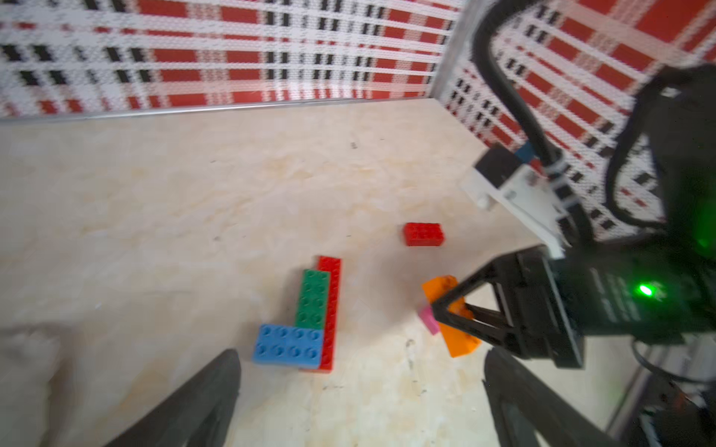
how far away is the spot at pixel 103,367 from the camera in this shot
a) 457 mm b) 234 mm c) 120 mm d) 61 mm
b

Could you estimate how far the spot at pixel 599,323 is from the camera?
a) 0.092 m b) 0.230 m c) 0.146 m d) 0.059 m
c

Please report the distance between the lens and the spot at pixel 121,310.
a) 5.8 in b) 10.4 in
b

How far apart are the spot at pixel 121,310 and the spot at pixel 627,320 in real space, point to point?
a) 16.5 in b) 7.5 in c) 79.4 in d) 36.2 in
a

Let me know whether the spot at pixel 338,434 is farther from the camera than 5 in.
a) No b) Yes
b

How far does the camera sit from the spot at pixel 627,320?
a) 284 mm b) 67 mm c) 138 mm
c

